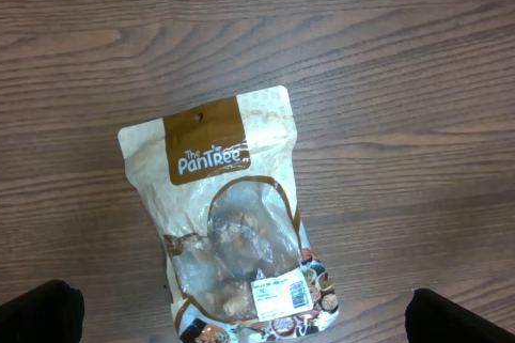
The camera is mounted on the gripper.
Compared with the fingertips, the white barcode label at pixel (280, 292) sits off to the side by 0.033 m to the right.
Measured left/right from the fingertips, the packet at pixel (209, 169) sits 0.028 m to the left.
The packet lies ahead of the gripper tips, along the gripper axis, by 0.194 m.
